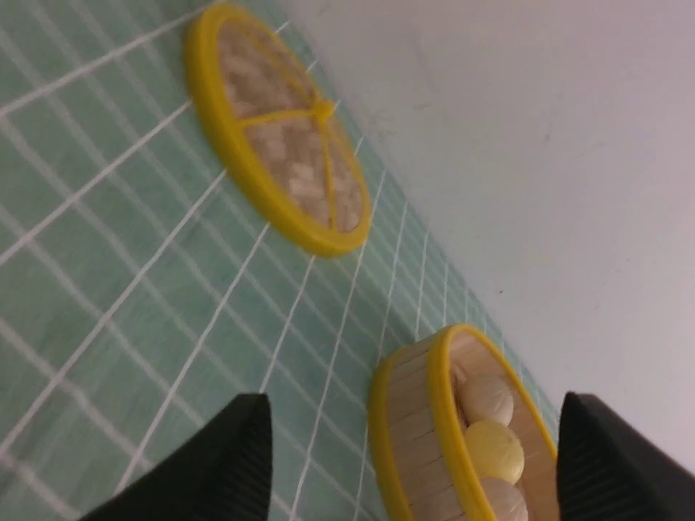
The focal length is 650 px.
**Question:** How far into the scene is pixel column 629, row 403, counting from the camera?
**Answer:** Depth: 93.5 cm.

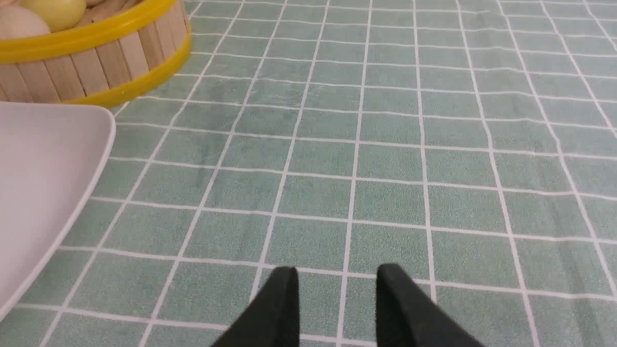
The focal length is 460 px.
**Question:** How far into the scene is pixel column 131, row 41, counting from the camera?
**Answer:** Depth: 36.6 cm.

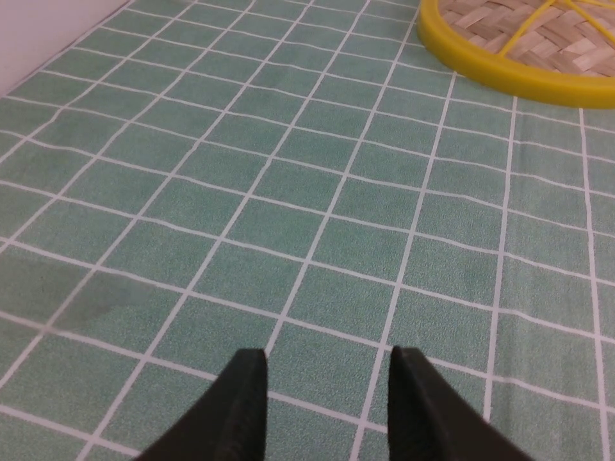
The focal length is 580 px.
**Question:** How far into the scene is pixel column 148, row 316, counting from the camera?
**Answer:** Depth: 27.5 cm.

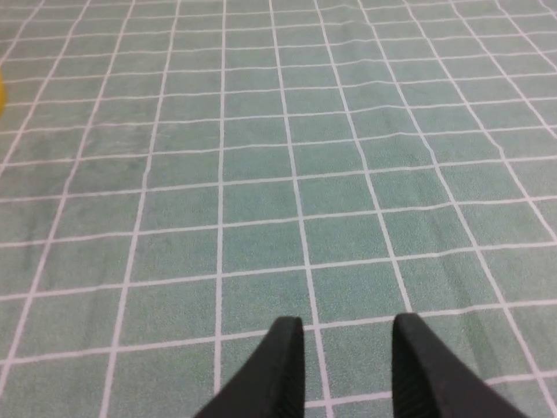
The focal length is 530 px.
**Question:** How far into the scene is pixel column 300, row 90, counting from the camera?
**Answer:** Depth: 42.6 cm.

